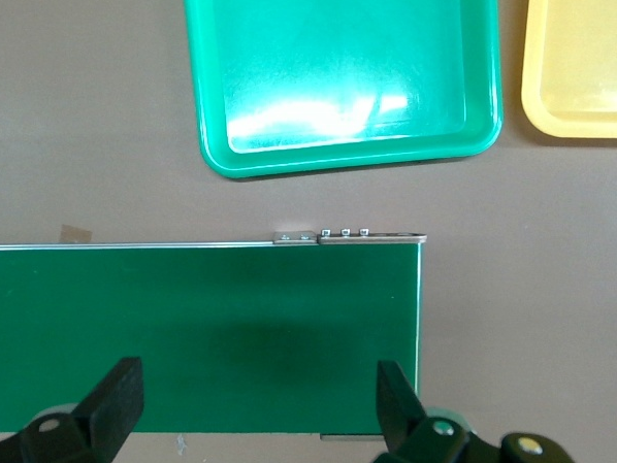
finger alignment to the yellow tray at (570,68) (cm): right by 25.4, up by 17.3
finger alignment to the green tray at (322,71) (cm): right by 4.2, up by 17.2
